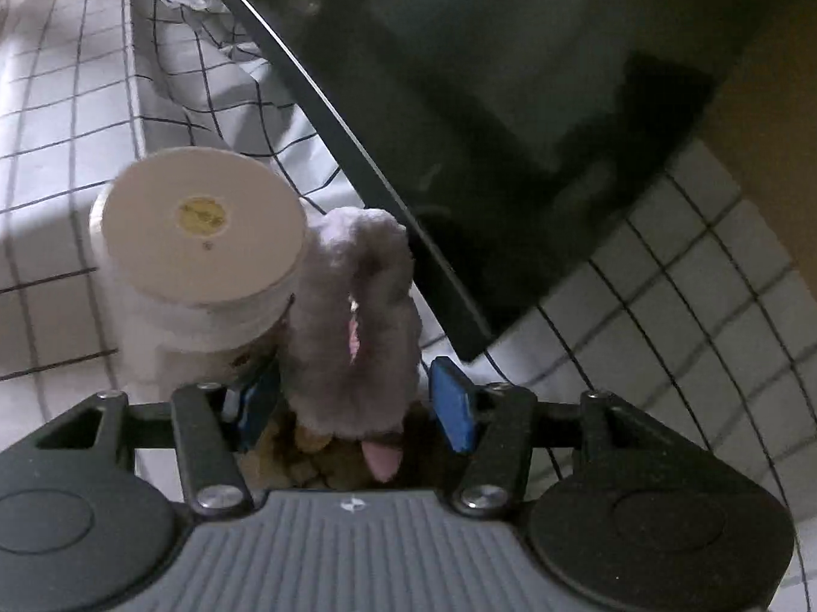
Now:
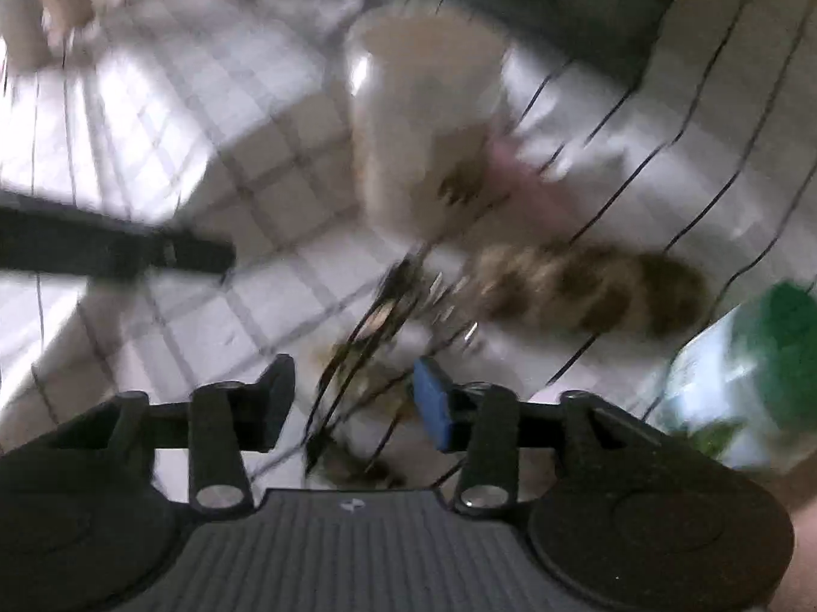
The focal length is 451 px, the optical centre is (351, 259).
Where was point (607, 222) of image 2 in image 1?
hidden
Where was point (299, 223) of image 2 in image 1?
[63, 342]
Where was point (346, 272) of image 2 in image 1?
hidden
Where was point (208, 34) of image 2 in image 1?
[84, 61]
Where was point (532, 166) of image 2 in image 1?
hidden
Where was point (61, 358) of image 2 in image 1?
out of view
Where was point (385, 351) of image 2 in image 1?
hidden
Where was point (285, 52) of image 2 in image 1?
[127, 123]
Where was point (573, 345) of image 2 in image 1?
hidden
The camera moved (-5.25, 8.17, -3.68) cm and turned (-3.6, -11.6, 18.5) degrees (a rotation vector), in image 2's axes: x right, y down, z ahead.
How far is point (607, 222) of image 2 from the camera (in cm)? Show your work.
Same point in image 1: hidden, so can't triangulate
Estimated depth: about 23.6 cm
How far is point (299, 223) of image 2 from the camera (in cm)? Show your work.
Same point in image 1: (63, 342)
Lens distortion: too large to triangulate
Estimated depth: about 24.0 cm
